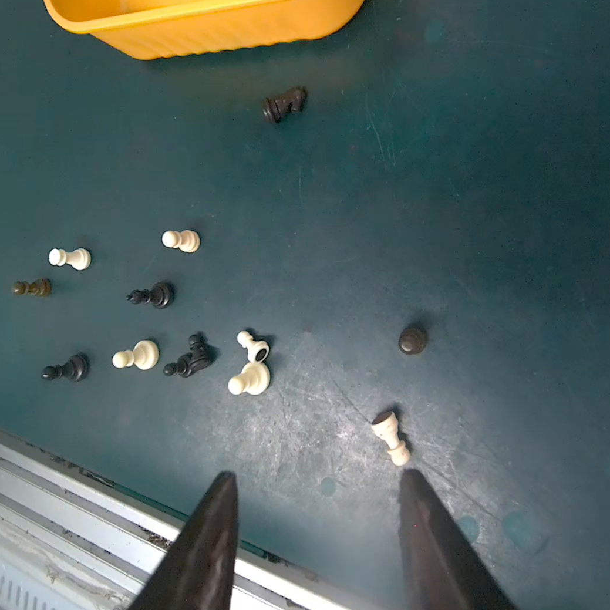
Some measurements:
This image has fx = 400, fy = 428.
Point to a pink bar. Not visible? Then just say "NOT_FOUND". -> NOT_FOUND
Find a toppled cream pawn. Give the pixel, then the depth in cm. Not visible? Then just say "NOT_FOUND". -> (x=387, y=437), 24.2 cm
Point to a dark brown pawn, then give the depth in cm. Not visible? Then just say "NOT_FOUND". -> (x=413, y=339), 23.2 cm
